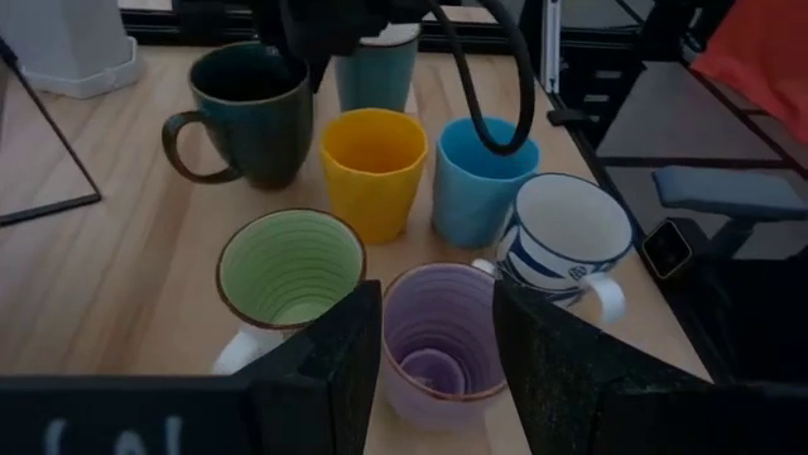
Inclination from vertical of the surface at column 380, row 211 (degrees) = 7°
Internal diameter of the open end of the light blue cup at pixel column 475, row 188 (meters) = 0.082 m
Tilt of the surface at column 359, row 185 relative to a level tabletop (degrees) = 84°
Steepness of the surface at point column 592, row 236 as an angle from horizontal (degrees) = 5°
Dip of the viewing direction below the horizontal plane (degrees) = 49°
